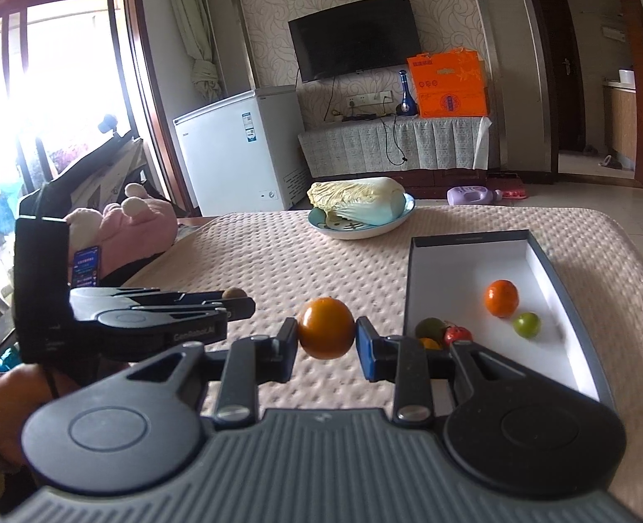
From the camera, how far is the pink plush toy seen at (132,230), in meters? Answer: About 0.592 m from the camera.
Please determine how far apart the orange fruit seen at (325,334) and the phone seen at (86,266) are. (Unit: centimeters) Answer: Just about 65.9 cm.
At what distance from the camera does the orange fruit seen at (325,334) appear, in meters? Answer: Close to 0.126 m.
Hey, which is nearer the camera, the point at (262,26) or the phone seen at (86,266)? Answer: Closer: the phone seen at (86,266)
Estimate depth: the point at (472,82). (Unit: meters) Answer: Approximately 1.307 m.
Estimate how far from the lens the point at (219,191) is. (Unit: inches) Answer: Roughly 87.7 in from the viewpoint.
